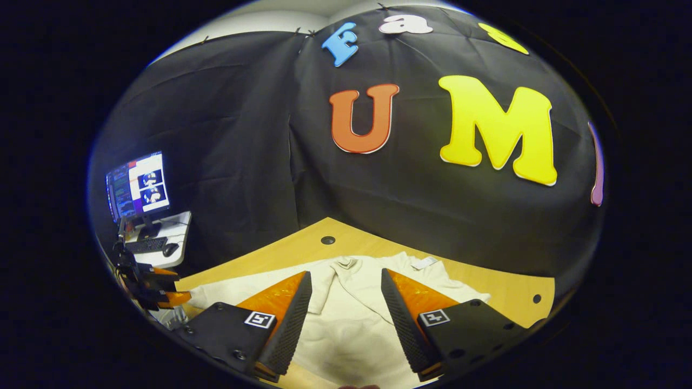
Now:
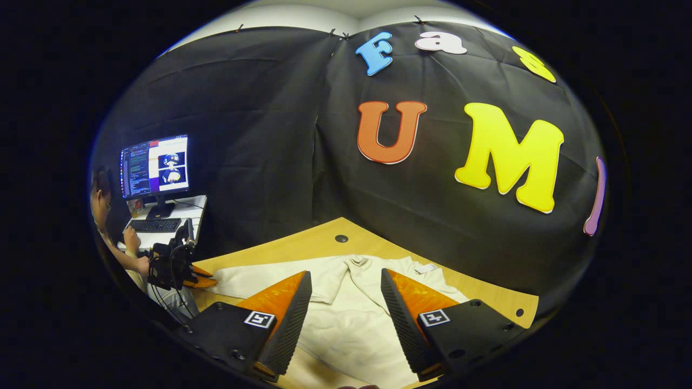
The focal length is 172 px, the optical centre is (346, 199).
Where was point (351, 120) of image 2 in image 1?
[324, 113]
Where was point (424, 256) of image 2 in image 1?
[421, 249]
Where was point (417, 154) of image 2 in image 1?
[396, 138]
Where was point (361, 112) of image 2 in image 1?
[333, 103]
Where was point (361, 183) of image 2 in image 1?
[341, 179]
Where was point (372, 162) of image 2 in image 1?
[350, 154]
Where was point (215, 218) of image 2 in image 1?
[202, 232]
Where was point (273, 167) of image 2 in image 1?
[251, 173]
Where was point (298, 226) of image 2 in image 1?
[286, 231]
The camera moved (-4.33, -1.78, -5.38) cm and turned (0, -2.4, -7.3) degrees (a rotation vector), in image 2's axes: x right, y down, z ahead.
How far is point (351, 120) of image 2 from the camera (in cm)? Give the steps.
Same point in image 1: (324, 113)
Lens distortion: too large to triangulate
Depth ~ 73.8 cm
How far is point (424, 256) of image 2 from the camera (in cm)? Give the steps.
Same point in image 1: (421, 249)
Lens distortion: too large to triangulate
Depth ~ 59.6 cm
